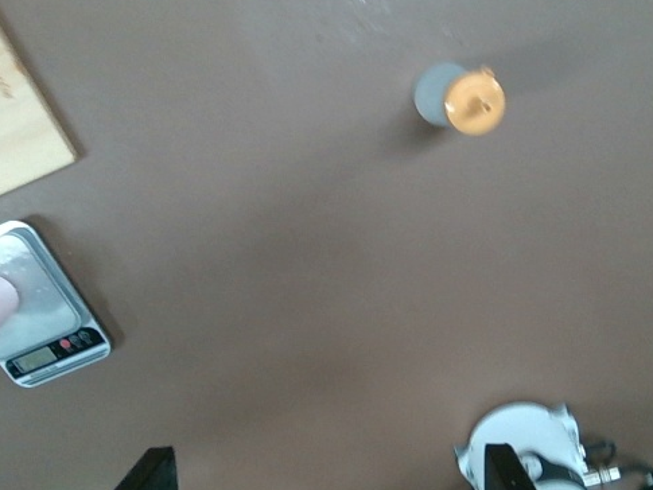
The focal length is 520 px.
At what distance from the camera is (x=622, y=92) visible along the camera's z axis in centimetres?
60.1

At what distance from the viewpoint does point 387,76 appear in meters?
0.606

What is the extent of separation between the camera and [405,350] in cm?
72.3

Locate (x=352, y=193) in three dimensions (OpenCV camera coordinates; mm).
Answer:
(33, -64, 653)

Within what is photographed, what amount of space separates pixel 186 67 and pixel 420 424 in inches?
22.81

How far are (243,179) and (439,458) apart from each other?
1.682 ft

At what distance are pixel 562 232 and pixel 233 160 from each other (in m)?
0.428

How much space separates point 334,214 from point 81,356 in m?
0.388

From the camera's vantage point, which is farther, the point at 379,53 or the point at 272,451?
the point at 272,451

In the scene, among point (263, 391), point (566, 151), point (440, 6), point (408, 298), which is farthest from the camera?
point (263, 391)

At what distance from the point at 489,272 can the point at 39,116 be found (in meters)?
0.576

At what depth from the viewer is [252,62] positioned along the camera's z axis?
60.7 centimetres

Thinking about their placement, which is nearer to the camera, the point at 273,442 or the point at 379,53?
the point at 379,53

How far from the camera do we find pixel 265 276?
2.273 feet

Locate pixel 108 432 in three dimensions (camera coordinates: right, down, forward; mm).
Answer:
(-321, 278, 782)

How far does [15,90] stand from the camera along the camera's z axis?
611 millimetres

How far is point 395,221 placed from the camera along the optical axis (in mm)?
663

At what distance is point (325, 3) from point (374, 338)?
425 millimetres

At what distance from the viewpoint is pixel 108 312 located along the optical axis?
0.716 metres

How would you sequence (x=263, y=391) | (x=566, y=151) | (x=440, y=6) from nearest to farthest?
1. (x=440, y=6)
2. (x=566, y=151)
3. (x=263, y=391)

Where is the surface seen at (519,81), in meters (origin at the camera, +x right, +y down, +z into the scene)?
(0.227, -0.193, 0.603)

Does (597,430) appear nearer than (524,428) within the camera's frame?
No

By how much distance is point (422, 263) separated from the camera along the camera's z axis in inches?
26.77
